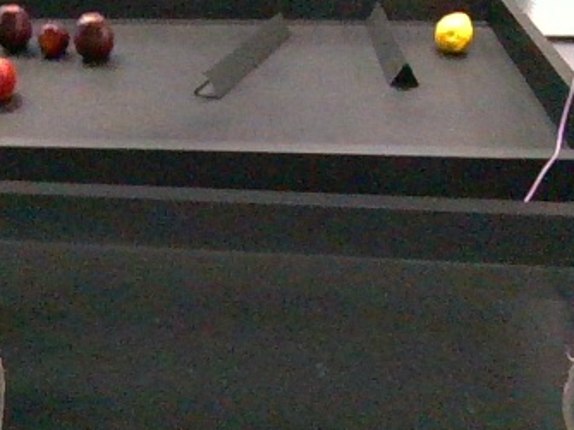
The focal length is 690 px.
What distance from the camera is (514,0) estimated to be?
1390 mm

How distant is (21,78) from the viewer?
1181 millimetres

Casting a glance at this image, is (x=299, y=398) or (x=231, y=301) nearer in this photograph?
(x=299, y=398)

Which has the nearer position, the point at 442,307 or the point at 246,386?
the point at 246,386

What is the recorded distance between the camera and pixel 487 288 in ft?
2.395

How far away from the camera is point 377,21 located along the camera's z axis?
1.384 metres

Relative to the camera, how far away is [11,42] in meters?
1.291

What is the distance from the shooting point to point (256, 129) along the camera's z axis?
102.3 cm

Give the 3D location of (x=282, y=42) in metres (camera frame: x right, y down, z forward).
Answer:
(-0.010, -0.337, 1.346)

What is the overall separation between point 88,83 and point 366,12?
0.613 metres

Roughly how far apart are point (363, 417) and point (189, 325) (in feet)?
0.624

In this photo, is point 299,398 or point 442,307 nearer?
point 299,398

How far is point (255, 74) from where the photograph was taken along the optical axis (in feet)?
3.935

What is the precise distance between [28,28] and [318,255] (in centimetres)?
86.8

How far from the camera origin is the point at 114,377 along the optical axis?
608 mm

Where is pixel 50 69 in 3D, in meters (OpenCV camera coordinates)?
(-0.430, -0.264, 1.214)

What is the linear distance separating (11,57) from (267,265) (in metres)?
0.804

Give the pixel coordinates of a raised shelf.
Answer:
[330,86]
